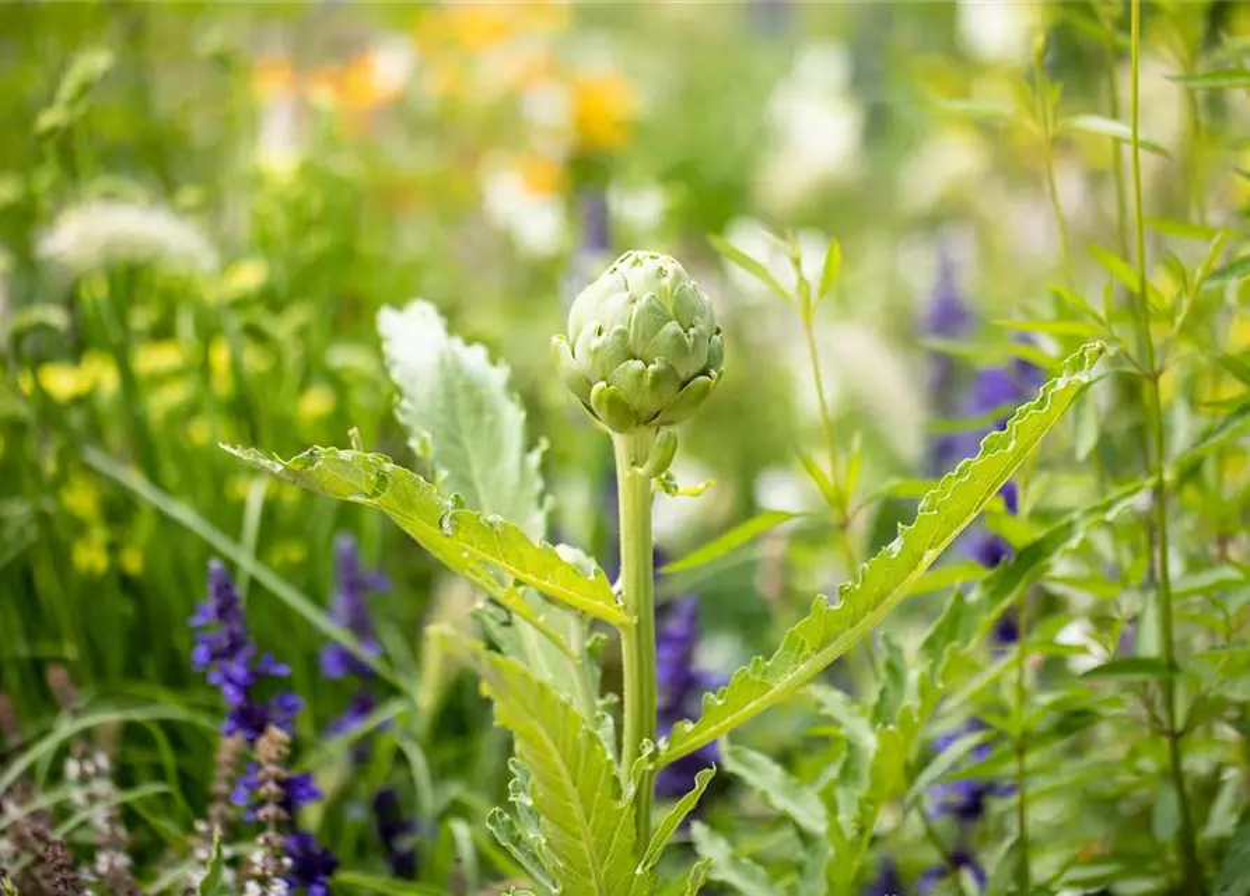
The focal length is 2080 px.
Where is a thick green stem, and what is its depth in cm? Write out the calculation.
Position in the image: (641, 611)
Edges: (633, 434), (641, 846)
Apparent size = sqrt((641 - 633)**2 + (846 - 434)**2) = 412 px
Real size ~ 19.4 cm
Depth = focal length * real size / apparent size = 2080 * 19.4 / 412 = 97.9 cm
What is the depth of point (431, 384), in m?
1.078
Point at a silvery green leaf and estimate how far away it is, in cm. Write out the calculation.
Position in the image: (445, 527)
Edges: (224, 445), (627, 616)
Apparent size = sqrt((627 - 224)**2 + (616 - 445)**2) = 438 px
Real size ~ 19.2 cm
Depth = focal length * real size / apparent size = 2080 * 19.2 / 438 = 91.2 cm
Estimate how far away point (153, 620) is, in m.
1.535
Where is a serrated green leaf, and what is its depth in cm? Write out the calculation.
Position in the image: (886, 570)
Edges: (659, 763), (1105, 352)
Apparent size = sqrt((1105 - 659)**2 + (763 - 352)**2) = 606 px
Real size ~ 27.1 cm
Depth = focal length * real size / apparent size = 2080 * 27.1 / 606 = 93.0 cm
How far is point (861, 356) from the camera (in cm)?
194.0
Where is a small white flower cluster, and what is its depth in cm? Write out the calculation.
Position in the image: (125, 238)
Edges: (42, 235), (214, 249)
Apparent size = sqrt((214 - 42)**2 + (249 - 235)**2) = 173 px
Real size ~ 12.3 cm
Depth = focal length * real size / apparent size = 2080 * 12.3 / 173 = 147.9 cm
